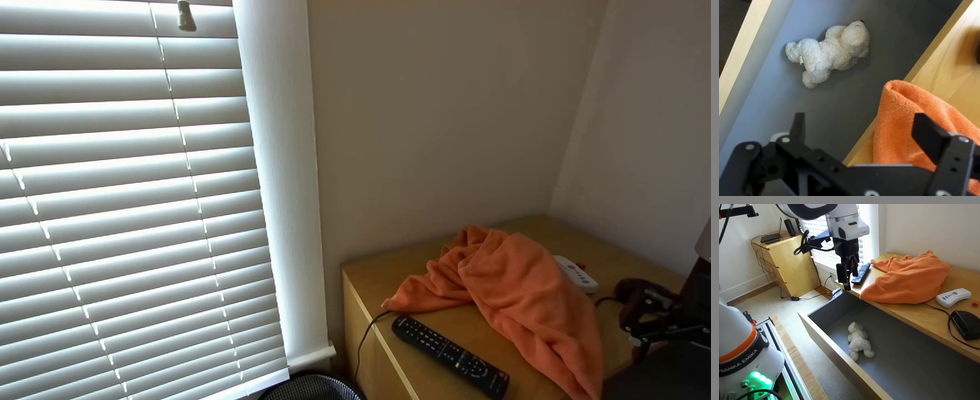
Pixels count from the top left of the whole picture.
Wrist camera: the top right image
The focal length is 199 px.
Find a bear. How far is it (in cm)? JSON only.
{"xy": [832, 53], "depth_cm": 43.0}
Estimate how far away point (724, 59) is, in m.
1.056
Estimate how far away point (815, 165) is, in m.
0.087
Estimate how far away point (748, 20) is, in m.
0.305
